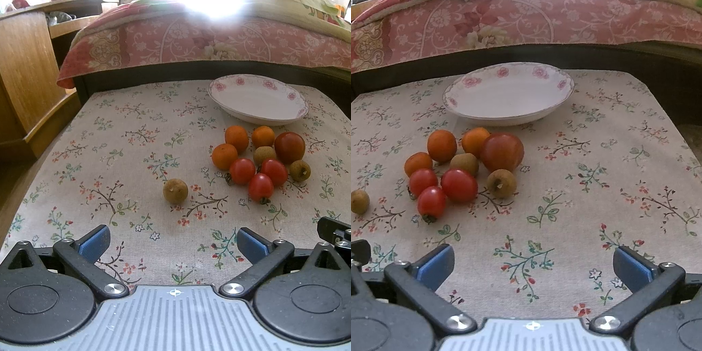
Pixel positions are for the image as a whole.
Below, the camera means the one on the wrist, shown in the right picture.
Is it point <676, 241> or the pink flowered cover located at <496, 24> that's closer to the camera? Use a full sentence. Point <676, 241> and the pink flowered cover located at <496, 24> differ in depth, and the closer of them is point <676, 241>.
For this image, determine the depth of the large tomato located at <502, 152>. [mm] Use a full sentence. In camera coordinates, the large tomato located at <502, 152> has a depth of 237 mm.
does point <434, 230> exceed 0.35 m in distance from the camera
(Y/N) N.
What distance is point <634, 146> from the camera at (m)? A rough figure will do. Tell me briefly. The distance from the camera to point <634, 146> is 0.28 m.
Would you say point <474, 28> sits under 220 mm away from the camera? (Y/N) N.
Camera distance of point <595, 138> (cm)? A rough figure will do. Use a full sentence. From the viewpoint of this photo, point <595, 138> is 29 cm away.
